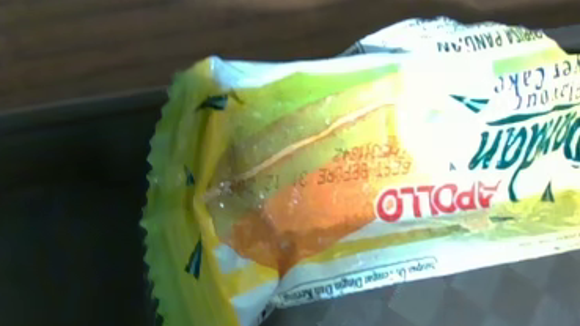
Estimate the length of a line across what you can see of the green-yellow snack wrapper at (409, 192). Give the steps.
True size ≈ 4.8 cm
Edges: (364, 38), (434, 276)
Size in pixels = √((434 - 364)² + (276 - 38)²) = 248 px
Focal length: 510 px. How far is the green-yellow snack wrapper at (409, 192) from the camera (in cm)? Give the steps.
Depth = focal length · true size / size in pixels = 510 · 4.8 / 248 = 9.9 cm
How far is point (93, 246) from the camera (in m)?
0.104
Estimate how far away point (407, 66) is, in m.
0.099
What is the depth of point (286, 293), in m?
0.092
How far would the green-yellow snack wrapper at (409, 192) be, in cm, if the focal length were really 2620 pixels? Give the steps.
Depth = focal length · true size / size in pixels = 2620 · 4.8 / 248 = 50.7 cm
